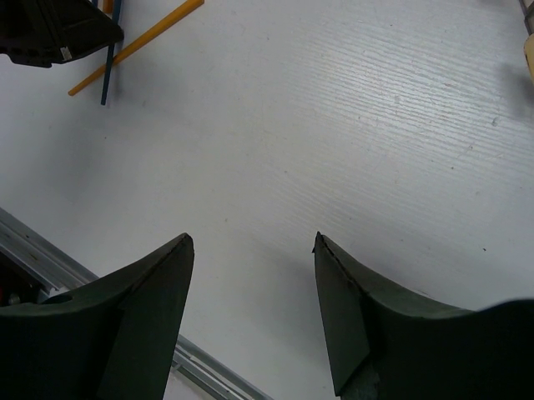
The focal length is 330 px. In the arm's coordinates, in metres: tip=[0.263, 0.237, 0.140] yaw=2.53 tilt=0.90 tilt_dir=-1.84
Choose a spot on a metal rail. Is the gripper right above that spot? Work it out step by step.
Metal rail: pixel (49, 254)
Where the gripper would land: (320, 217)
Offset right in the picture: about -0.340 m
Offset up in the picture: about -0.061 m
Picture right, in the arm's axes = (cos(yaw), sin(yaw)) = (cos(2.53), sin(2.53)) = (-0.819, 0.574)
Picture up, in the arm's axes = (-sin(yaw), cos(yaw)) = (-0.574, -0.819)
Move = offset right * picture right + offset up * picture up = -0.340 * (-0.819, 0.574) + (-0.061) * (-0.574, -0.819) = (0.313, -0.145) m
Goal = tip + move = (0.263, 0.237) + (0.313, -0.145) = (0.576, 0.092) m
Distance to move = sqrt(0.313^2 + (-0.145)^2) = 0.345 m
Lined up (within 0.02 m)? 0.345 >= 0.02, so no
